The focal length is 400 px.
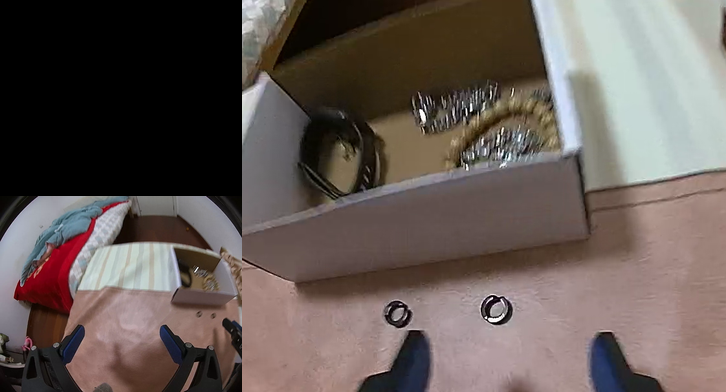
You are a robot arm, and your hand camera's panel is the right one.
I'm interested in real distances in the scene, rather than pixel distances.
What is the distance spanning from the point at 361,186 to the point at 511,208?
4.30 inches

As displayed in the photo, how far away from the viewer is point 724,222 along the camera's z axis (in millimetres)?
167

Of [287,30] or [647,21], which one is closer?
[647,21]

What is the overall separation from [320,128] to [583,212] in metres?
0.194

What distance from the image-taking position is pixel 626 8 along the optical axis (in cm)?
26.3

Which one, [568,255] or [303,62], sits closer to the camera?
[568,255]

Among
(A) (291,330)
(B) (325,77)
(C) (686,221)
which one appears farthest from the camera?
(B) (325,77)

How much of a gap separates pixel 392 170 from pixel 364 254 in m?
0.070

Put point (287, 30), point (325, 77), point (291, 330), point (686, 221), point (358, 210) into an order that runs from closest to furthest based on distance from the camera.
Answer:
point (358, 210) < point (686, 221) < point (291, 330) < point (325, 77) < point (287, 30)

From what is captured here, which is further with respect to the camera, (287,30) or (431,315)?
(287,30)

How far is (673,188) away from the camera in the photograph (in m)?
0.184

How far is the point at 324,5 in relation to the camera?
1.461m

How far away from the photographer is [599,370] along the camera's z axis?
0.101 metres

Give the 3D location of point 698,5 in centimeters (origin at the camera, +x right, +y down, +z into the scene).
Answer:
(16.8, -16.1, 26.4)

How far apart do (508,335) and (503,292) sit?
2.2 centimetres

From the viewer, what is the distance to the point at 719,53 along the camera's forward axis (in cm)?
22.3

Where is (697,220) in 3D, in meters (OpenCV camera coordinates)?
(0.102, 0.010, 0.173)

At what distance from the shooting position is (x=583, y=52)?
24.9cm

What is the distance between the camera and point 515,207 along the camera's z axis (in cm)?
15.5

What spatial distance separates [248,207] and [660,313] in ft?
0.718

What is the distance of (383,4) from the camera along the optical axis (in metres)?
1.288

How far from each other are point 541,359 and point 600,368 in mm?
68

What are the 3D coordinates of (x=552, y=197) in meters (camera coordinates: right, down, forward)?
(0.026, 0.000, 0.150)
